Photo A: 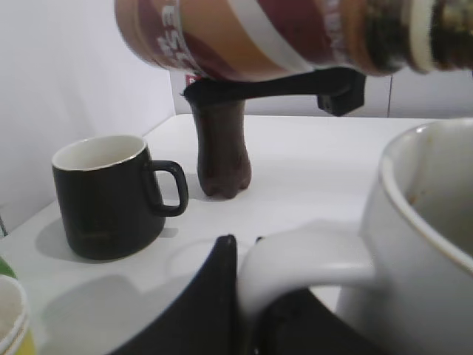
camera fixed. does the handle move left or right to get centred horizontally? right
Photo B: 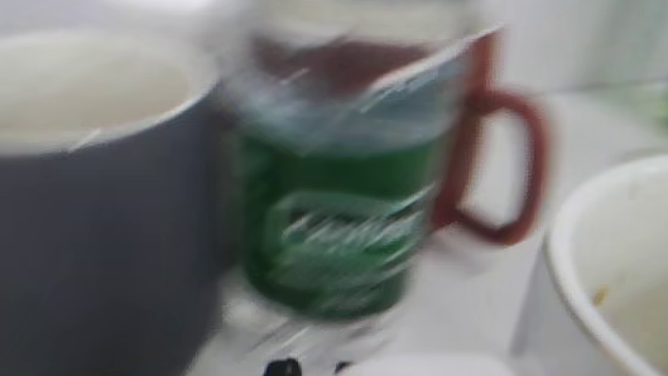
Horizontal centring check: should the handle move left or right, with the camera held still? left
